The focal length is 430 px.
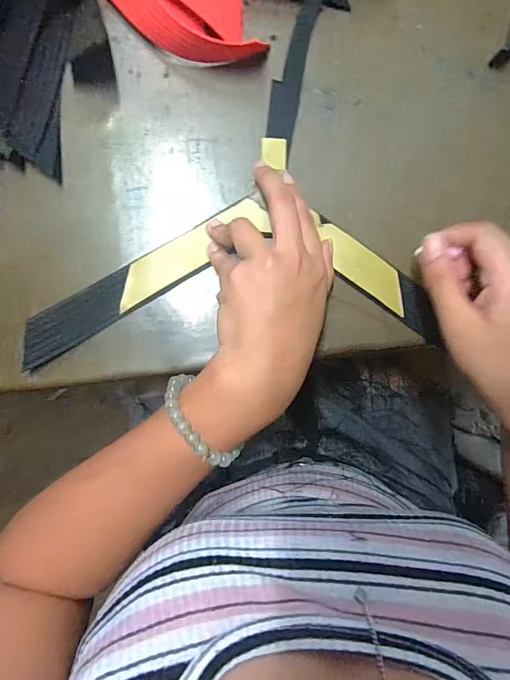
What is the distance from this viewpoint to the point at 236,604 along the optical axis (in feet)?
0.67

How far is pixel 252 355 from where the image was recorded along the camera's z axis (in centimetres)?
23.8

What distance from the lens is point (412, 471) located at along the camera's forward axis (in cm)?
45.0

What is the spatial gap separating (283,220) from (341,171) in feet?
0.29

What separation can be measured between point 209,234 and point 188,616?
8.74 inches

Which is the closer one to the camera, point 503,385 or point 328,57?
point 503,385

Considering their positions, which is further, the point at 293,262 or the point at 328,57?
the point at 328,57

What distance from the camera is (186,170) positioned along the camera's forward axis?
30.6cm

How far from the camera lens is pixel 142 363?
0.31 meters

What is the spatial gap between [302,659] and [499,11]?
0.44 meters

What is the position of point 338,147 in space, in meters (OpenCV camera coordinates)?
(0.063, -0.145, 0.309)

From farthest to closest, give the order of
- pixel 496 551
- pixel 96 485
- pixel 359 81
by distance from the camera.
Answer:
1. pixel 359 81
2. pixel 96 485
3. pixel 496 551

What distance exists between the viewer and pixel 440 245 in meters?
0.26

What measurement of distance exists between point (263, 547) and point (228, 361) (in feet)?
0.33

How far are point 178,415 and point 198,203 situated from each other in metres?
0.15

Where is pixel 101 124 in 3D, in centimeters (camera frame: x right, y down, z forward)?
(-11.0, -15.6, 30.2)

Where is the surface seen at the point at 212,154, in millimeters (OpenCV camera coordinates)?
(-31, -137, 306)

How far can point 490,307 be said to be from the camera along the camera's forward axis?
0.802 ft

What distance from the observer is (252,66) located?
1.004 feet

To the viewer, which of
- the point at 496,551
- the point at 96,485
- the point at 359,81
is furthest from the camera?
the point at 359,81

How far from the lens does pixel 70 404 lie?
1.296ft

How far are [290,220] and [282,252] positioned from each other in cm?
2.7
